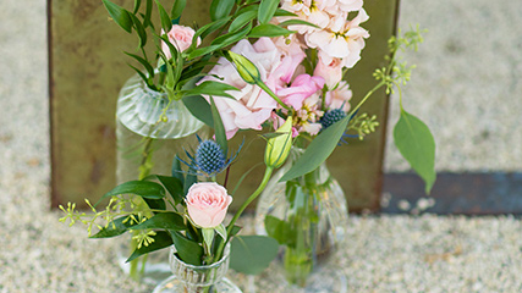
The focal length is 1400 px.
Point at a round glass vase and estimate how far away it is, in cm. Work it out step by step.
Position in the image: (148, 155)
Endpoints: (141, 77), (143, 280)
Span in the image = sqrt((143 - 141)^2 + (280 - 77)^2) = 203 px
Real span: about 14.2 cm
Depth = focal length * real span / span in the image = 1400 * 14.2 / 203 = 97.9 cm
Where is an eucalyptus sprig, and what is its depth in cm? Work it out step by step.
Position in the image: (402, 130)
Endpoints: (285, 181), (422, 37)
Span in the image = sqrt((422 - 285)^2 + (181 - 37)^2) = 199 px
Real span: about 14.0 cm
Depth = focal length * real span / span in the image = 1400 * 14.0 / 199 = 98.5 cm
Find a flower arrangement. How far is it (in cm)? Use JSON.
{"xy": [242, 86], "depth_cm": 92.3}
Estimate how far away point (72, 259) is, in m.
1.07
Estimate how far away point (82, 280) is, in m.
1.05
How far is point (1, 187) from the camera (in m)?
1.14
